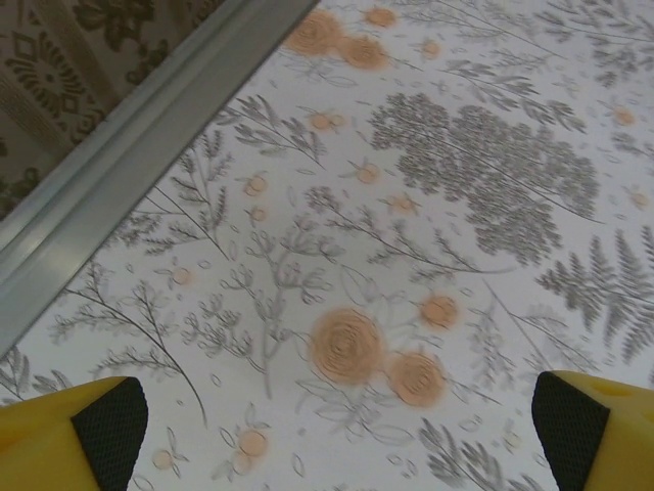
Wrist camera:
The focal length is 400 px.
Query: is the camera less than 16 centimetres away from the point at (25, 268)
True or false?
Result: False.
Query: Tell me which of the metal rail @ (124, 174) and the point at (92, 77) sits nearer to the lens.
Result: The metal rail @ (124, 174).
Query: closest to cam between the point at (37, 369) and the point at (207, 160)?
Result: The point at (37, 369).
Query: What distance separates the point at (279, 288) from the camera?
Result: 22.1 centimetres.
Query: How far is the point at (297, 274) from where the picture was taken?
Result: 22.4 centimetres.
